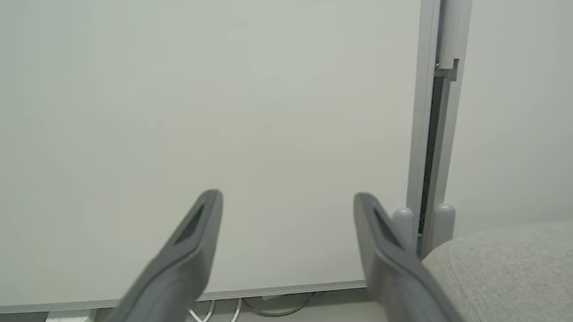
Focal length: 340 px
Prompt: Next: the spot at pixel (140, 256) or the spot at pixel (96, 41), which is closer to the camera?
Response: The spot at pixel (96, 41).

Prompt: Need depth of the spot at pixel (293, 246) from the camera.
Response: 63.6 cm.

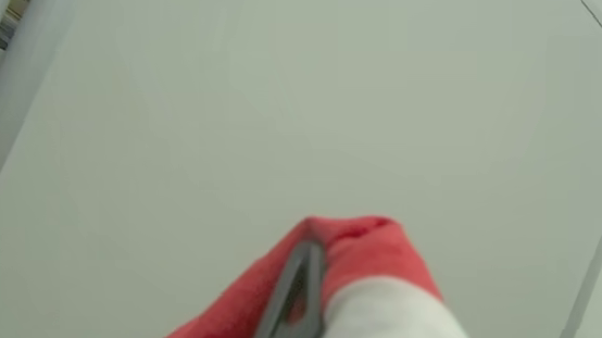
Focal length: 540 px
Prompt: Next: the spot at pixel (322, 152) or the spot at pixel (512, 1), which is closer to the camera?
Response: The spot at pixel (322, 152).

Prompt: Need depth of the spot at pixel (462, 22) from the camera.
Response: 75.9 cm.

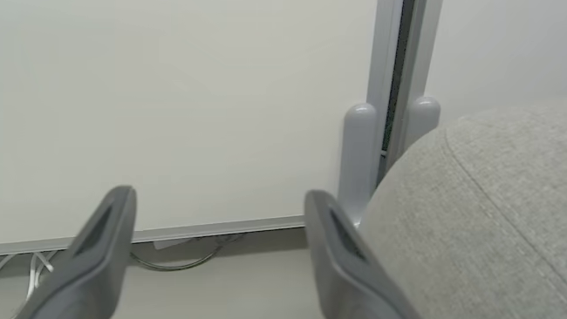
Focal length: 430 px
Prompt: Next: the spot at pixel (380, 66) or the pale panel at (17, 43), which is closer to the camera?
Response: The pale panel at (17, 43).

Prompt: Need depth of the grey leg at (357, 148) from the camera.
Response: 57.0 cm.

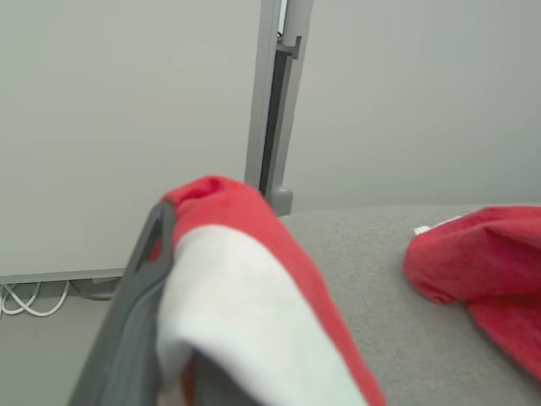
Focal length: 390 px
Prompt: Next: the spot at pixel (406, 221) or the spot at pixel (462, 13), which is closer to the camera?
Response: The spot at pixel (406, 221).

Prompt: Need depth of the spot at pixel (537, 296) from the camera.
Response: 27.6 cm.

